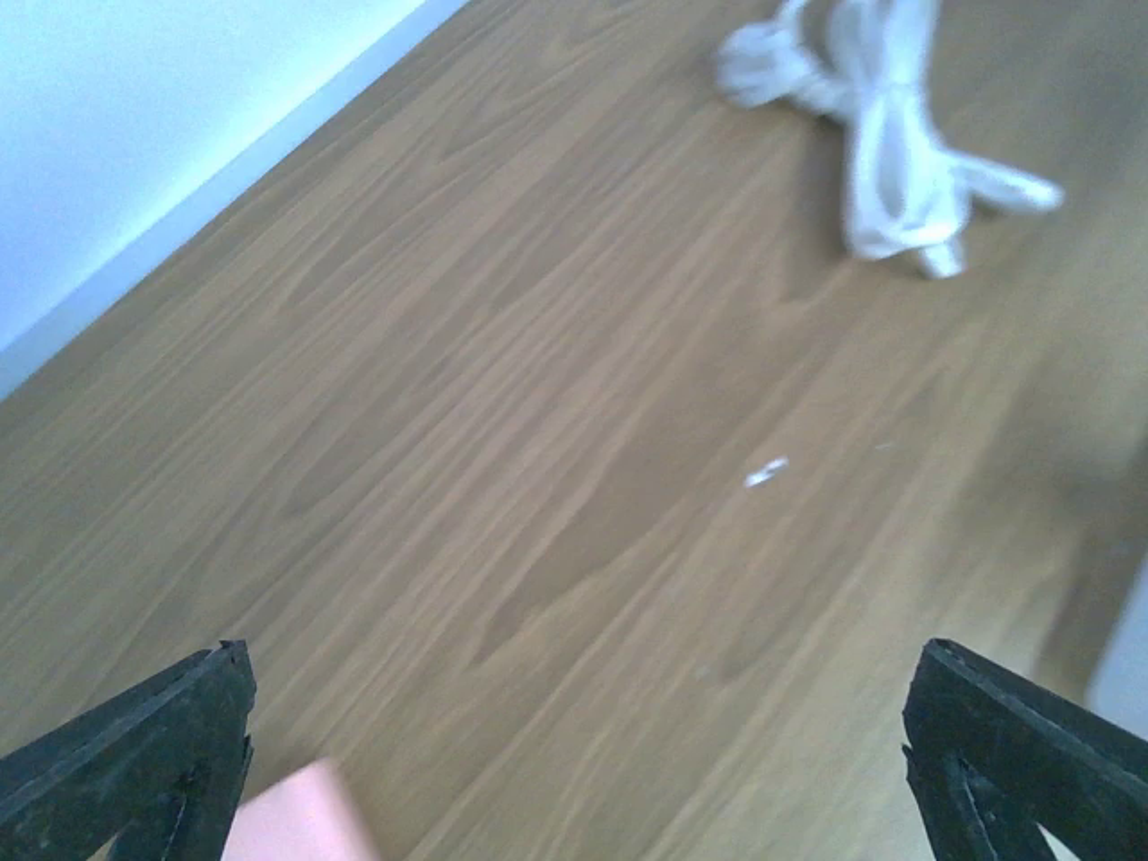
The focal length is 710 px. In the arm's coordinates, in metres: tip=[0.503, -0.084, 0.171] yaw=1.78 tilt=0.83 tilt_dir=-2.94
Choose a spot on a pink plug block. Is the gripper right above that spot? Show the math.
Pink plug block: at (305, 820)
Spot straight below the gripper: (575, 707)
Offset right in the image: about -0.080 m
Offset up in the image: about -0.031 m
Image right, in the arm's axes = (cos(yaw), sin(yaw)) = (cos(1.78), sin(1.78)) = (-0.208, 0.978)
Image up, in the arm's axes = (-sin(yaw), cos(yaw)) = (-0.978, -0.208)
Move = offset right * image right + offset up * image up = -0.080 * (-0.208, 0.978) + (-0.031) * (-0.978, -0.208) = (0.047, -0.072) m
Target = tip + move = (0.503, -0.084) + (0.047, -0.072) = (0.550, -0.156) m
Distance to move = sqrt(0.047^2 + (-0.072)^2) = 0.086 m
Lined up (within 0.02 m)? 0.086 >= 0.02, so no
